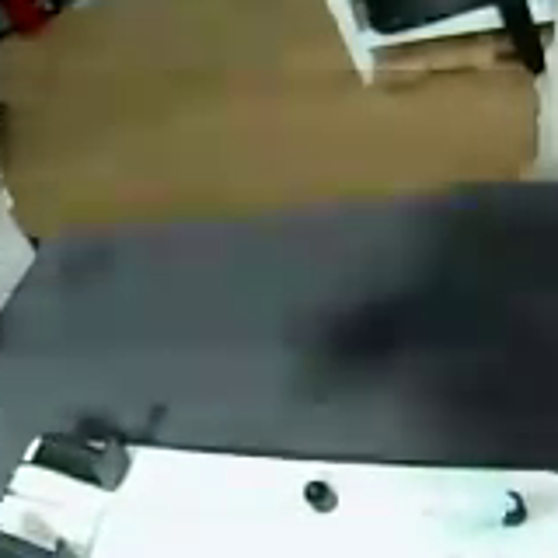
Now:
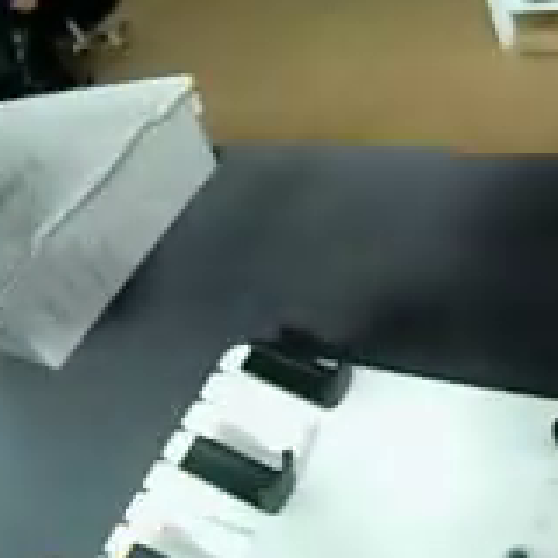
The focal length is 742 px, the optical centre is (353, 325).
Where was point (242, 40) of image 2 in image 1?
[116, 106]
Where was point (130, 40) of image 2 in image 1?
[8, 118]
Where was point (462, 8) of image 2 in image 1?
[321, 49]
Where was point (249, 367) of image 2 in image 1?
[38, 458]
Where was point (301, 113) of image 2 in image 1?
[174, 175]
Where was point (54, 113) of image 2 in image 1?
out of view
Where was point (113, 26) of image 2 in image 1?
out of view
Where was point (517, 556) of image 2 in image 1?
out of view
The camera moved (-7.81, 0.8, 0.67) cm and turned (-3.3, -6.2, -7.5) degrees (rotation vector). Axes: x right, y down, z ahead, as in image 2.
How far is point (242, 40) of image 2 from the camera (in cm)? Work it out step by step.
Match in image 1: (116, 106)
Lens distortion: too large to triangulate
Estimated depth ≈ 270.0 cm
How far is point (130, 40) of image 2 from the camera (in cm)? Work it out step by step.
Match in image 1: (8, 118)
Lens distortion: too large to triangulate
Estimated depth ≈ 326.4 cm
